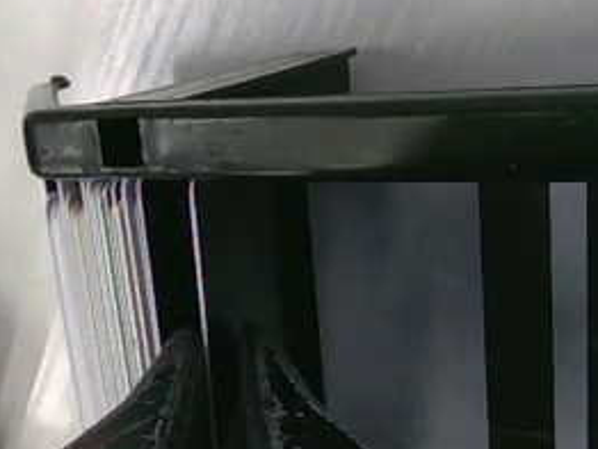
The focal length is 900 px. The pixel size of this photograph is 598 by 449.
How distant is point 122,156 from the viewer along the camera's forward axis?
11.5cm

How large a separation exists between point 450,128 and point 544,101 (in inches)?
0.39

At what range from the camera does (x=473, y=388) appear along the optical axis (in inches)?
7.32

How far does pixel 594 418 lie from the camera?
0.582 ft

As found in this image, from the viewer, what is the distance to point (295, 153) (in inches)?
4.16

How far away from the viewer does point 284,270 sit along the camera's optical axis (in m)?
0.17

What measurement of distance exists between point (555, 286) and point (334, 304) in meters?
0.04

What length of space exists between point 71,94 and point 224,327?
0.317 feet

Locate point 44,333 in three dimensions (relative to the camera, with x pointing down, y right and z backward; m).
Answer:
(0.030, -0.070, -0.243)

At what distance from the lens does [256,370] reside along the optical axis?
0.400ft

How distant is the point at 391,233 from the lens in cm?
18.3

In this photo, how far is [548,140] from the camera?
9.5 cm

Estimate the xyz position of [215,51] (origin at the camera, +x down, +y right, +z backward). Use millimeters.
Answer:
(-39, -19, -199)

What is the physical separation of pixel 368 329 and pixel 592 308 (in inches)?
1.76

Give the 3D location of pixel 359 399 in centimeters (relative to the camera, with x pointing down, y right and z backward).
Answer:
(3.8, 1.3, -19.4)

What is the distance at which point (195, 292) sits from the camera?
5.82 inches
